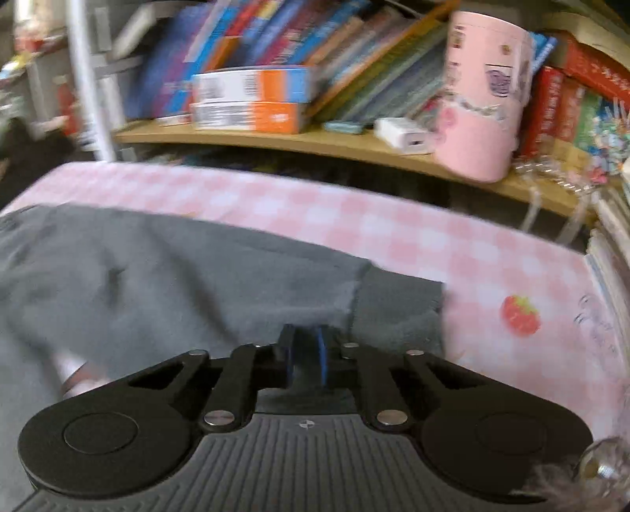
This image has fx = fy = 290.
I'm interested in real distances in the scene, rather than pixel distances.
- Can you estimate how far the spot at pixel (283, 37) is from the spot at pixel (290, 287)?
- about 0.313m
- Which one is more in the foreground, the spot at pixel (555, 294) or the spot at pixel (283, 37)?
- the spot at pixel (555, 294)
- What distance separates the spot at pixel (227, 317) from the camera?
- about 0.156m
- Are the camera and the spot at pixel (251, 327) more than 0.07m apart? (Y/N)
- Y
